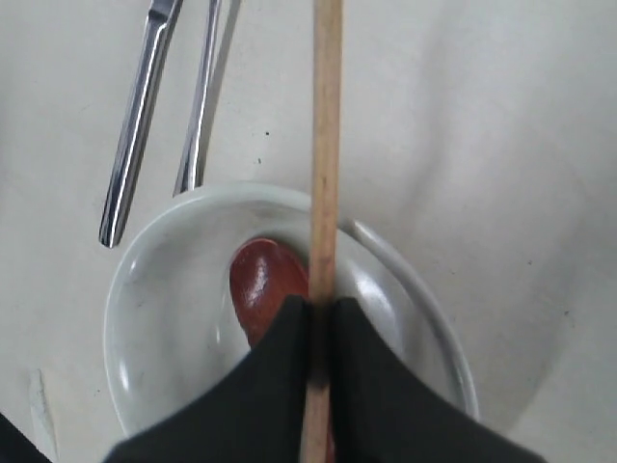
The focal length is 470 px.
Query: I want to know how far the spot at pixel (291, 177) is from the camera. Use a full sentence.
Result: The camera sees the spot at pixel (291, 177) at a depth of 190 millimeters.
Query: quick check: the spot at pixel (85, 236) or the spot at pixel (155, 77) closer to cam? Use a full sentence.
Result: Between the spot at pixel (155, 77) and the spot at pixel (85, 236), the nearer to the camera turns out to be the spot at pixel (155, 77).
Query: From this vantage point, how far off is the spot at pixel (135, 115)? Use a full sentence.
Result: From the look of it, the spot at pixel (135, 115) is 217 millimeters from the camera.
Query: What's the depth to the spot at pixel (257, 172)? Use a full sentence.
Result: Along the camera's viewing axis, the spot at pixel (257, 172) is 196 millimeters out.
Query: Which is more close to camera, the spot at pixel (290, 394) or the spot at pixel (613, 47)? Use a full sentence.
Result: Checking the spot at pixel (290, 394) against the spot at pixel (613, 47), the one with less depth is the spot at pixel (290, 394).
Query: how far apart the spot at pixel (290, 394) and the spot at pixel (135, 115)
Use a full sentence.
Result: The estimated distance from the spot at pixel (135, 115) to the spot at pixel (290, 394) is 176 millimeters.
Query: In three-dimensional space, how far apart are the spot at pixel (155, 77) and the spot at pixel (85, 236)? Use a full sentence.
Result: Measured in 3D, the distance from the spot at pixel (155, 77) to the spot at pixel (85, 236) is 94 millimeters.
Query: How much is the distance from the spot at pixel (613, 47) to the spot at pixel (291, 177)? Use a full sentence.
Result: The vector from the spot at pixel (613, 47) to the spot at pixel (291, 177) has a length of 113 millimeters.
